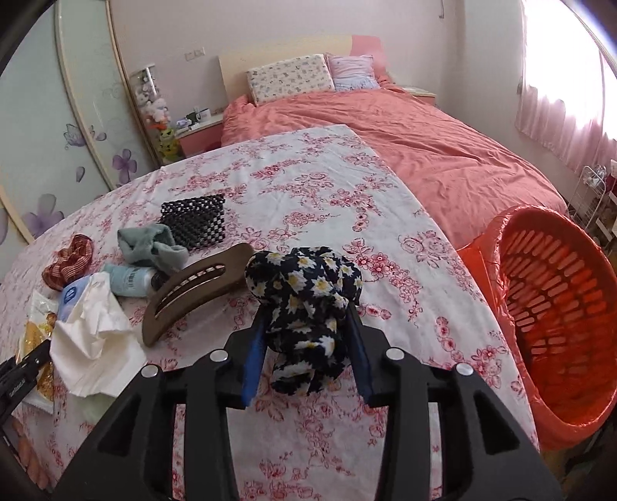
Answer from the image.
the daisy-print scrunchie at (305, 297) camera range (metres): 0.10
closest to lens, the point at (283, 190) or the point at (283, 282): point at (283, 282)
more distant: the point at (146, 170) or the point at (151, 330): point at (146, 170)
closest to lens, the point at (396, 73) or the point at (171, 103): point at (171, 103)
